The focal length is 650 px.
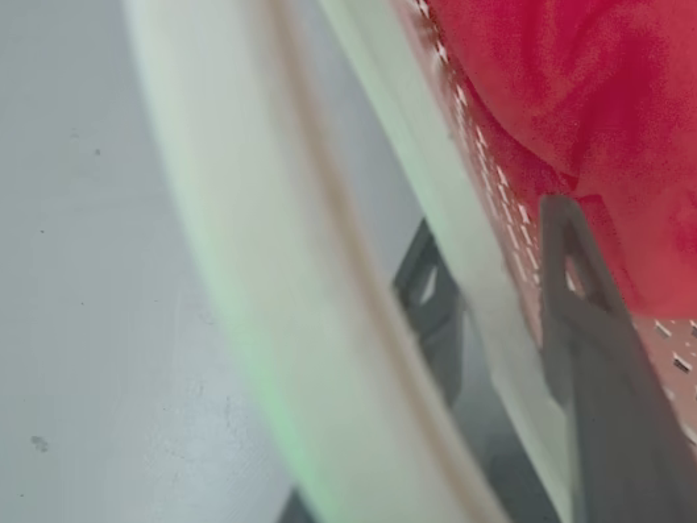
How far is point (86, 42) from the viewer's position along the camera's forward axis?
0.456 meters

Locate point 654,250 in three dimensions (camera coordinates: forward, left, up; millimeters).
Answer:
(147, -73, 2)

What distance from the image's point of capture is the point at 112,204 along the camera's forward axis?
0.476m

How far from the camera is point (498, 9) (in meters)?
0.145

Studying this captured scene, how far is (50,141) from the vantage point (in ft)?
1.568

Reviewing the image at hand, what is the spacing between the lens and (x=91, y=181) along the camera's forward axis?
0.478m

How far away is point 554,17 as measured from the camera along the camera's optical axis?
142 mm

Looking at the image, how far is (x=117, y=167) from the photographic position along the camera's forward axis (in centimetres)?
47.1

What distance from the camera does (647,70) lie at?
134mm

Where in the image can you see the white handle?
(206, 115)
